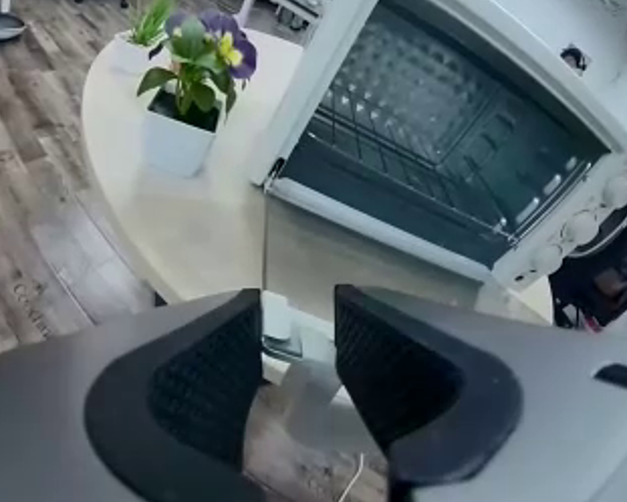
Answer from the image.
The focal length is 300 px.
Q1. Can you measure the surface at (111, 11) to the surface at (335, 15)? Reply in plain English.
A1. They're about 2780 millimeters apart.

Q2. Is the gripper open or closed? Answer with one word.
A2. Open

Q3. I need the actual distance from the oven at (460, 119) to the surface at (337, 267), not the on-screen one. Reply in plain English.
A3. About 364 millimeters, straight-line.

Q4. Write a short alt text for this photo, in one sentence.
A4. A white toaster oven with its door down sits on a pale table near a potted purple and yellow flower.

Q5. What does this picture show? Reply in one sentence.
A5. Two dark gripper fingers reach toward a countertop oven with a wire rack inside, on a light-coloured table that also holds potted plants, above a wood-look floor.

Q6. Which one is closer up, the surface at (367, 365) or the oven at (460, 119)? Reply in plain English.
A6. That would be the surface at (367, 365).

